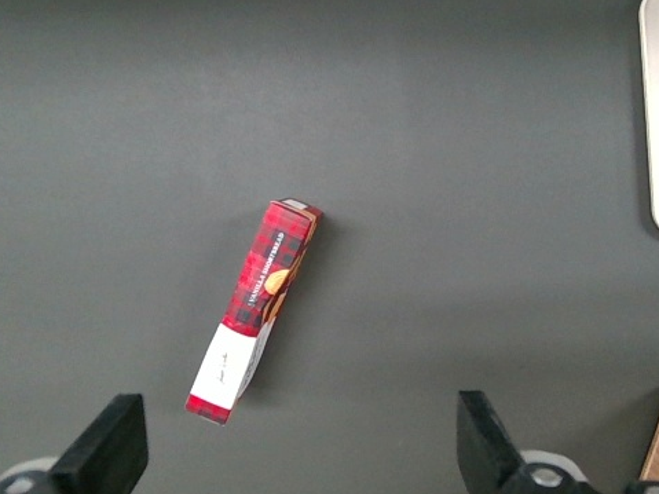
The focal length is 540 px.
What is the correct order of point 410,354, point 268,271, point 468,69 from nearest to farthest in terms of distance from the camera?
point 268,271 < point 468,69 < point 410,354

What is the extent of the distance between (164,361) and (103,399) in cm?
9.7

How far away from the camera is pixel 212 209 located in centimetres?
56.6

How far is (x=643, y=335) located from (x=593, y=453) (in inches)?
5.52

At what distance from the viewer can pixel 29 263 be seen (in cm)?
58.1

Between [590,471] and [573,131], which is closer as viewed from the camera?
[573,131]

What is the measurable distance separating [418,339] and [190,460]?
0.942ft

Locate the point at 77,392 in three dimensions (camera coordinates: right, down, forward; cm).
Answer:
(-27.8, 16.1, 59.9)

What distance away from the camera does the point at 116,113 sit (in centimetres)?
55.9

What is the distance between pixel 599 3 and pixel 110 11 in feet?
1.65

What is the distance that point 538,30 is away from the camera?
52.9cm

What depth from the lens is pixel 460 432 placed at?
0.14m

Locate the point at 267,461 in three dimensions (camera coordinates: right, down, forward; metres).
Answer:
(-0.068, 0.236, 0.599)

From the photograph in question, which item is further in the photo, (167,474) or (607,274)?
(167,474)

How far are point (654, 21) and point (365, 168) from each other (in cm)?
32.6

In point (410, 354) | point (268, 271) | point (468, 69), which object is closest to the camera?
point (268, 271)

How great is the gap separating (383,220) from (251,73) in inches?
8.10

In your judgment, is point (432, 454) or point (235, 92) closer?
point (235, 92)

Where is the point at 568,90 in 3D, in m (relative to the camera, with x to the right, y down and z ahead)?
(0.245, -0.161, 0.535)

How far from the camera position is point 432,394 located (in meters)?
0.58

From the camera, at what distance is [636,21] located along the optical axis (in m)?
0.52

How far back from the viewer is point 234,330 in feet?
1.61

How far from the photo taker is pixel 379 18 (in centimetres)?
53.5
